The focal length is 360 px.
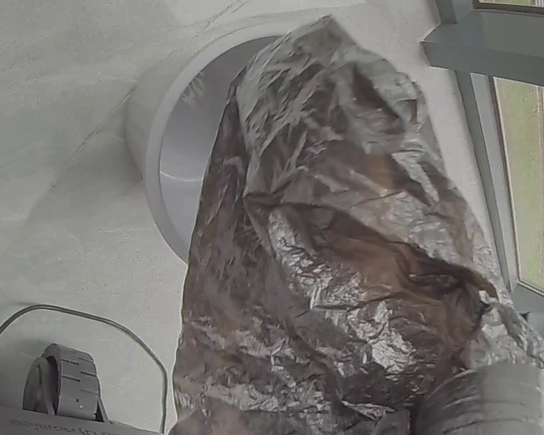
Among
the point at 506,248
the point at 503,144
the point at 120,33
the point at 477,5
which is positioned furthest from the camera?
the point at 506,248

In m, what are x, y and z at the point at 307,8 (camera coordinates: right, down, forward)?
(0.035, -0.320, 0.511)

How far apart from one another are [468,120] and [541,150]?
23.8 centimetres

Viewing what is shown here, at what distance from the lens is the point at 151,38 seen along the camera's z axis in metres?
0.43

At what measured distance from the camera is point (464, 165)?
88.8cm

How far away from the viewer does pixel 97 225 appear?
0.48 meters

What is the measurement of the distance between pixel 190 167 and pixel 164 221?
0.847 feet

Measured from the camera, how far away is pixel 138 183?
492 millimetres

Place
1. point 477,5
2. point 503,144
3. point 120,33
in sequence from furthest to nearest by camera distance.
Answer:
1. point 503,144
2. point 477,5
3. point 120,33

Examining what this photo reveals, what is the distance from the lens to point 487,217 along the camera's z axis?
111.0 cm

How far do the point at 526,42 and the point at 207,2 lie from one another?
524 mm

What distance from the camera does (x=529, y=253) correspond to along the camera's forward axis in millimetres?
1233

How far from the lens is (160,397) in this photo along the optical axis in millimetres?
623

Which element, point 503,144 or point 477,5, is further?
point 503,144

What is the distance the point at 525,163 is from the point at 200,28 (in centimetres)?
95.1

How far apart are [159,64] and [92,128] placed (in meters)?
0.11

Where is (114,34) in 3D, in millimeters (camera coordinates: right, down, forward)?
(-198, -210, 408)

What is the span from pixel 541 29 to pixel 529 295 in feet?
4.84

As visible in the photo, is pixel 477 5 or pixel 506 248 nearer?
pixel 477 5

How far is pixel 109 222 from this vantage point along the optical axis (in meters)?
0.49

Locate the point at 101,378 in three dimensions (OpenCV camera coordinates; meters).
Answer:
(-0.287, 0.243, 0.548)

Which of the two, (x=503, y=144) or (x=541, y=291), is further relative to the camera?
(x=541, y=291)

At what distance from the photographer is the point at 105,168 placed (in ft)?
1.52
